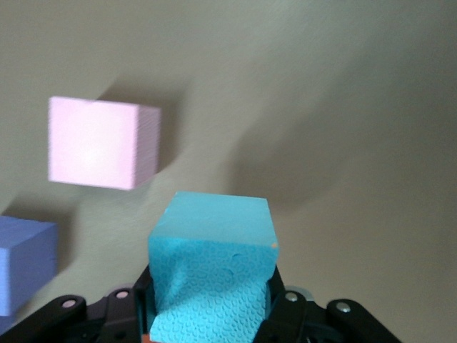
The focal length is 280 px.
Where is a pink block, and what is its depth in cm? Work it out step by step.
Position in the image: (103, 142)
Edge pixels: (98, 185), (106, 101)
Size in pixels = √((106 − 98)² + (185 − 101)²) = 84 px
True size ≈ 6.0 cm
Distance from the camera = focal length × true size ÷ size in pixels = 280 × 6.0 ÷ 84 = 20.0 cm
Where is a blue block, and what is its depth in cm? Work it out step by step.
Position in the image: (213, 242)
Edge pixels: (150, 267), (274, 267)
Size in pixels = 274 − 150 = 124 px
True size ≈ 5.7 cm
Distance from the camera = focal length × true size ÷ size in pixels = 280 × 5.7 ÷ 124 = 12.9 cm
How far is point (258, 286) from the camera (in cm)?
12.8
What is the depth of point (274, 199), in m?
0.258
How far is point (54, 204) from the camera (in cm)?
26.5
